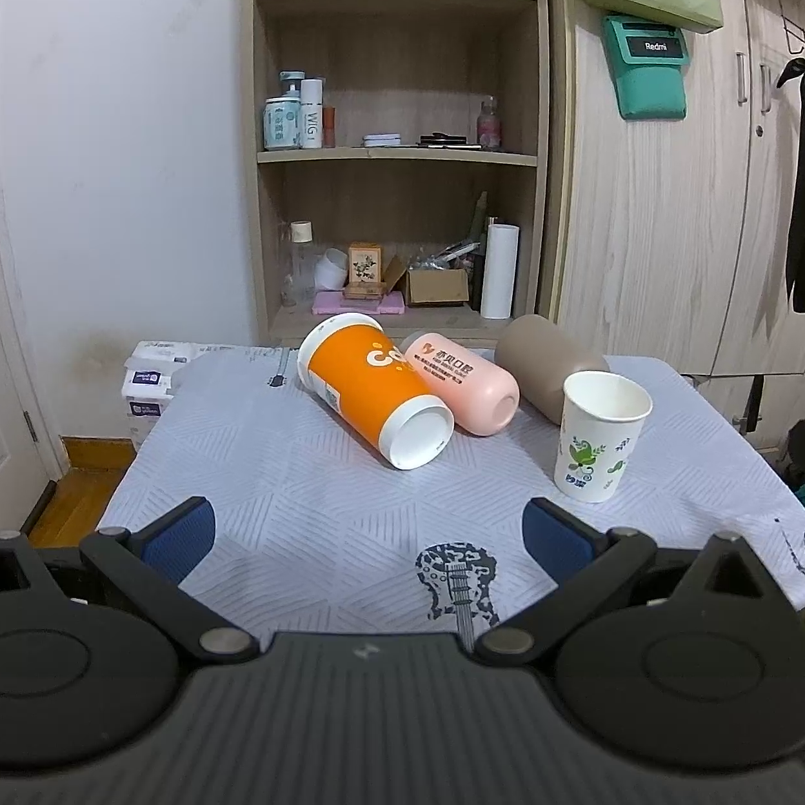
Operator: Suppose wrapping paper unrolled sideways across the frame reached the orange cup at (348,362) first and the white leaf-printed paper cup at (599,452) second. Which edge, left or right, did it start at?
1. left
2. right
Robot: 1
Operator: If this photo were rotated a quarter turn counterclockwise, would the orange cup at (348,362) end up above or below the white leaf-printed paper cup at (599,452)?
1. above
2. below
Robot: 2
